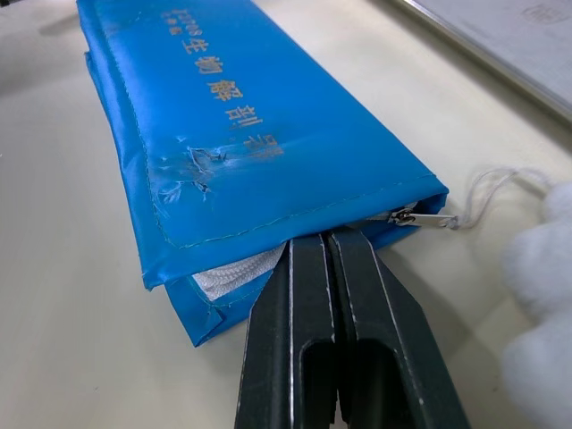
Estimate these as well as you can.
Along the camera's viewing axis, the surface at (521, 110) is 16 cm out.
The segment joining the surface at (485, 37) and the surface at (521, 110) has a length of 6 cm.
The depth of the surface at (183, 70) is 14 cm.
From where the picture was taken, the surface at (142, 337) is about 10 cm away.
From the camera's viewpoint, the closer of the surface at (298, 172) and the surface at (497, 43) is the surface at (298, 172).
By my estimate, the surface at (485, 37) is 19 cm from the camera.
